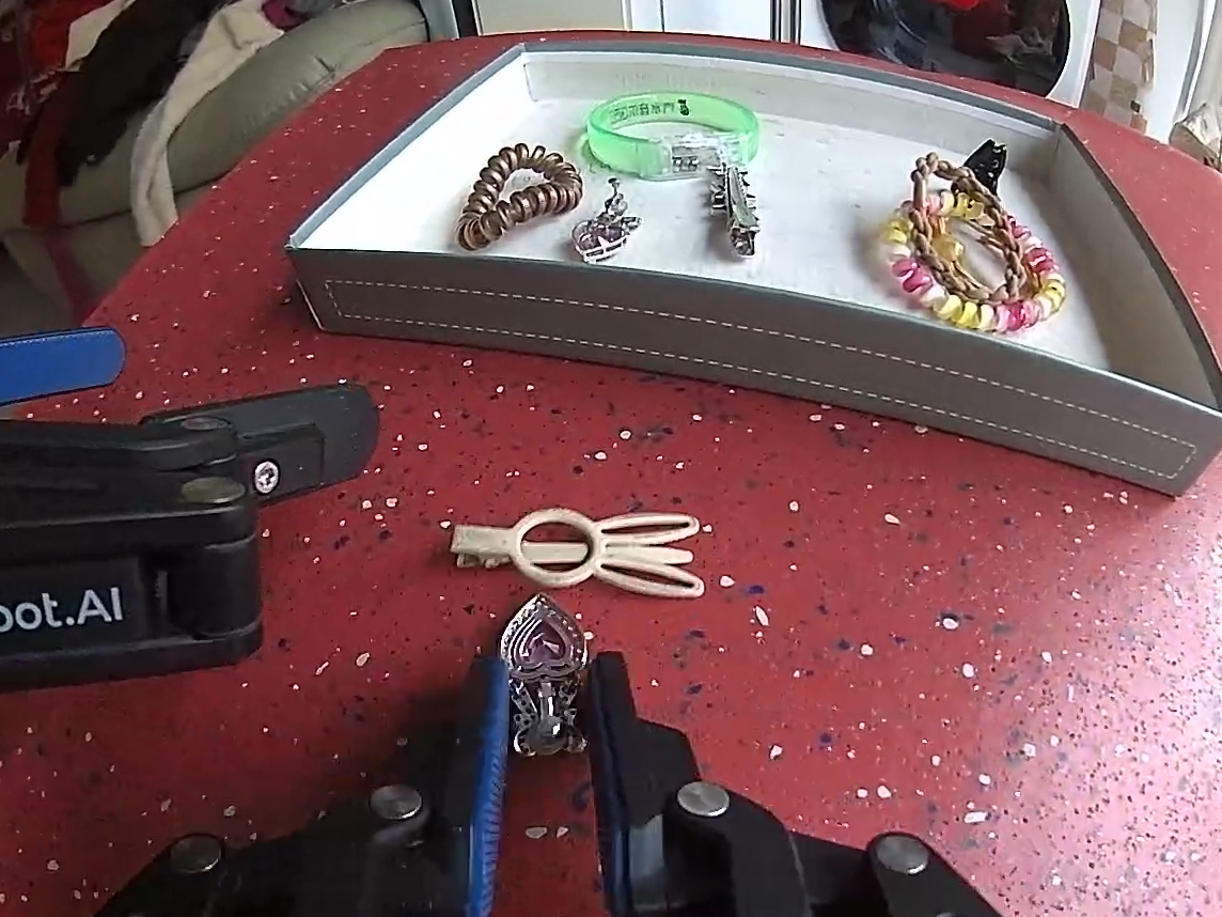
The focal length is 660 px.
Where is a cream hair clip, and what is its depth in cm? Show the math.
Pixel: (582, 552)
Endpoints: (451, 545), (692, 557)
Apparent size = sqrt((692 - 451)**2 + (557 - 545)**2) = 241 px
Physical size ~ 5.4 cm
Depth = focal length * physical size / apparent size = 660 * 5.4 / 241 = 14.8 cm
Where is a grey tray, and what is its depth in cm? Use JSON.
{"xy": [774, 381], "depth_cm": 16.0}
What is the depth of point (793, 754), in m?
0.115
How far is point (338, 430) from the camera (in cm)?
11.7
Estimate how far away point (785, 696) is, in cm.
12.2
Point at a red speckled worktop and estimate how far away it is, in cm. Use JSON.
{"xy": [935, 690], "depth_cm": 11.6}
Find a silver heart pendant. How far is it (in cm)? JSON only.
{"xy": [545, 669], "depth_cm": 12.7}
